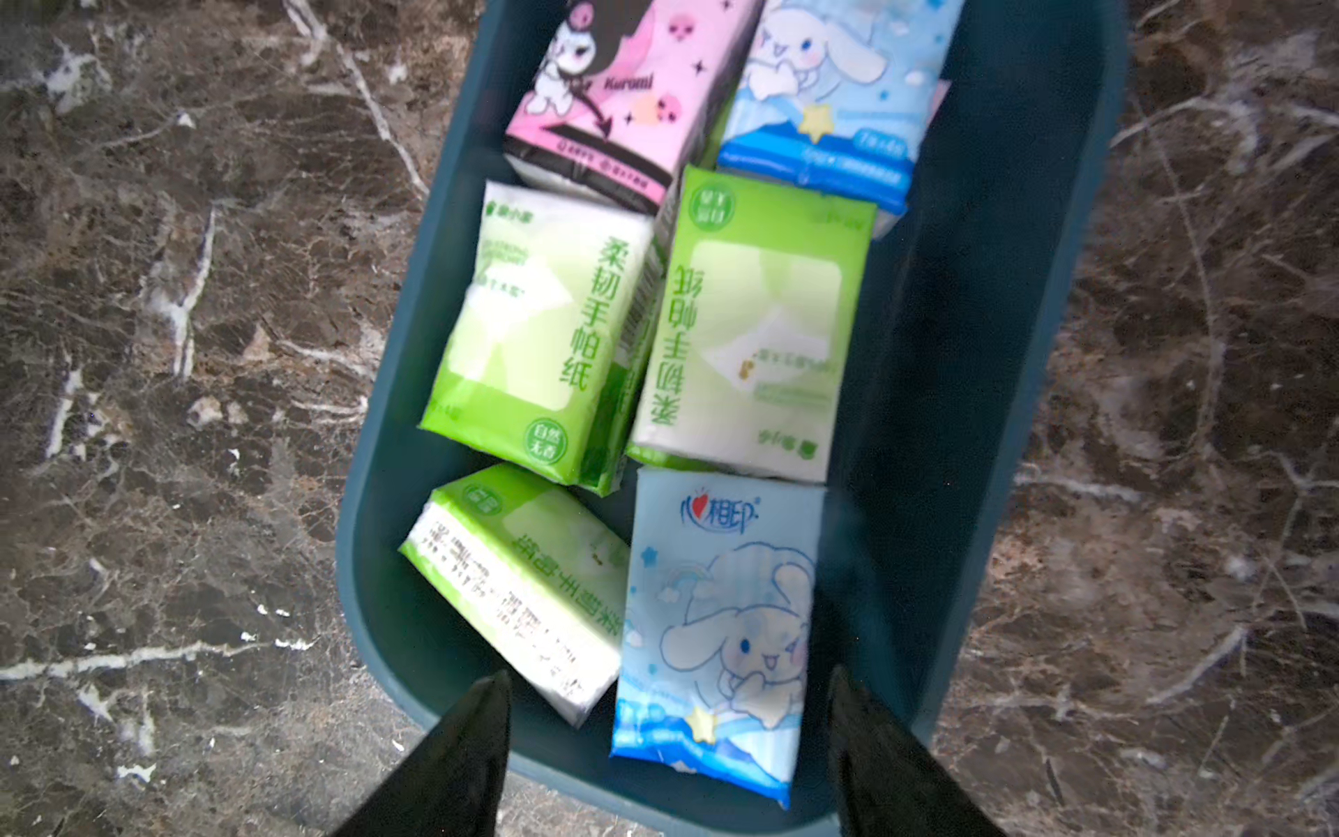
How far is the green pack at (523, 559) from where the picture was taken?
14.0cm
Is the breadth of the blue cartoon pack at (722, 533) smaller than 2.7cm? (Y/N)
N
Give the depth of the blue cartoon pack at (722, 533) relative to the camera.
12.9cm
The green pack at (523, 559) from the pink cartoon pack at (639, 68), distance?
13.5cm
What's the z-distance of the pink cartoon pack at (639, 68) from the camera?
13.1cm
